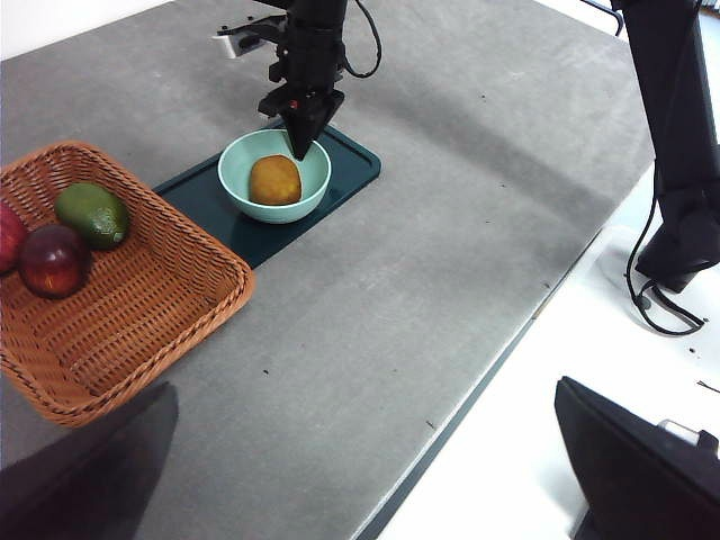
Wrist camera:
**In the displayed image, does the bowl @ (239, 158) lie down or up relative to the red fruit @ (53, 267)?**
up

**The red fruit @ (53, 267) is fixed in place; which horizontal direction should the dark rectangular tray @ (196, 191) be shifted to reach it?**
left

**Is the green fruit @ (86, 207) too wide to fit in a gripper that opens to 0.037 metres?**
yes

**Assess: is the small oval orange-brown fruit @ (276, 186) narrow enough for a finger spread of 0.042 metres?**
no

